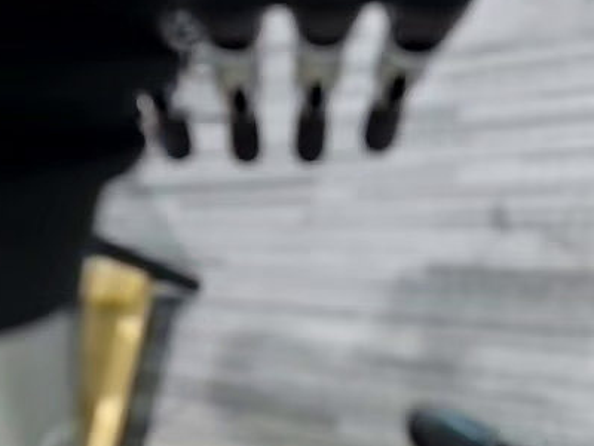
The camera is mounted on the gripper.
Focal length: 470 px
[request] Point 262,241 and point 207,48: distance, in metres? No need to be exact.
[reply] Estimated: 0.65 metres.
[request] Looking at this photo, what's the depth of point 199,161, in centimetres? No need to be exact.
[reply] Point 199,161 sits about 91 centimetres away.
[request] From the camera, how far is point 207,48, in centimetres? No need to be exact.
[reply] 13 centimetres.
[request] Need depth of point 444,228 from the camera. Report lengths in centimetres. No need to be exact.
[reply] Around 66 centimetres.
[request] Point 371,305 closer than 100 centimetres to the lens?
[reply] Yes.
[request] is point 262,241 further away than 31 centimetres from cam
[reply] Yes.
